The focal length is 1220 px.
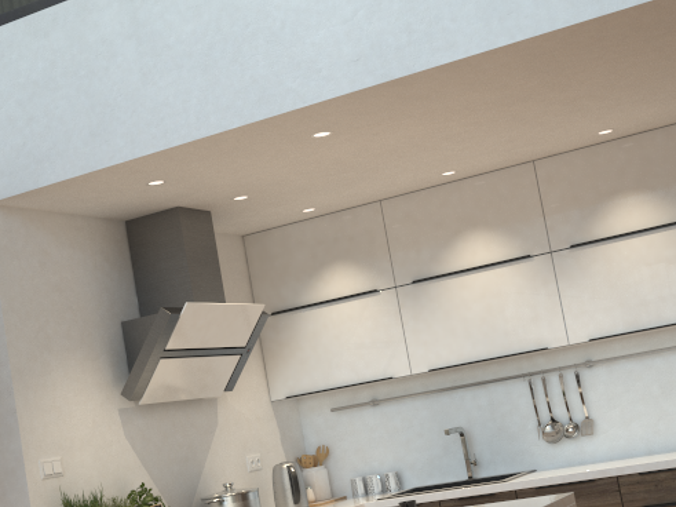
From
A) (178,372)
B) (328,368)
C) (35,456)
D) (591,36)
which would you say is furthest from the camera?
(328,368)

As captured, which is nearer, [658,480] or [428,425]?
[658,480]

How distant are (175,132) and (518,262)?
2231 mm

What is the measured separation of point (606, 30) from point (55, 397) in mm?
2695

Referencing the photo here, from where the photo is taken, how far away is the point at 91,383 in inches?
212

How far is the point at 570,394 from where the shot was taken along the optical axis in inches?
250

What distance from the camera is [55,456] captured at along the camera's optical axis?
5.06m

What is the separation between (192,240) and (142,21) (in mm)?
1358

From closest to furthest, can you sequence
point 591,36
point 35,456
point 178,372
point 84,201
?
point 591,36, point 35,456, point 84,201, point 178,372

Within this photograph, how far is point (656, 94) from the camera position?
5197mm

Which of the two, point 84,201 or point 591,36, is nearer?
point 591,36

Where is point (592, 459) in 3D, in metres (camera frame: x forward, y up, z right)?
(6.29, -1.07, 1.32)

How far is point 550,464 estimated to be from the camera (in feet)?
20.9

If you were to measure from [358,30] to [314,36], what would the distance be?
0.57 ft

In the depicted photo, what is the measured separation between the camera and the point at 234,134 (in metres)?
4.62

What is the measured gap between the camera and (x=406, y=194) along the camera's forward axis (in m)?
6.47

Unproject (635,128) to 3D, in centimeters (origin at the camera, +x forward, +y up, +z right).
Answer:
(585, 59, 141)

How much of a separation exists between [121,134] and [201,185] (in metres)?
0.71

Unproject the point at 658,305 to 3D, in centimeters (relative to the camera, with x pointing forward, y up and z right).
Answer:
(587, -25, 154)

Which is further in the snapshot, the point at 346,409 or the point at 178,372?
the point at 346,409

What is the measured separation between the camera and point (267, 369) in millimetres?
6786

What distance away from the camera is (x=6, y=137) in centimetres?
500

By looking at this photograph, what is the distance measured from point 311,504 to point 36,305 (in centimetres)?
215
